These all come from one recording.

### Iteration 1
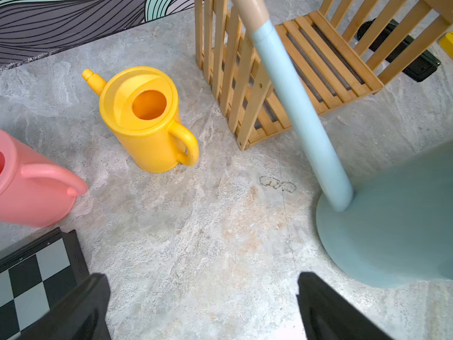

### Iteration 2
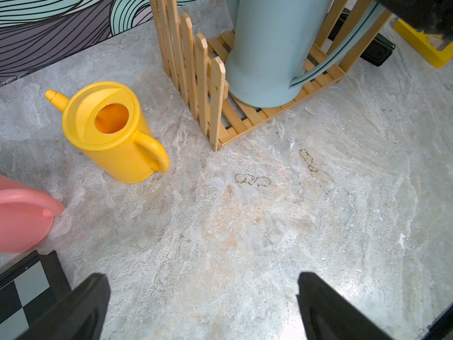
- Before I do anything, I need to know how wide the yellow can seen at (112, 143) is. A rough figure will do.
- 8 centimetres.
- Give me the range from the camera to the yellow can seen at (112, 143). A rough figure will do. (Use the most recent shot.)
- 23 centimetres.
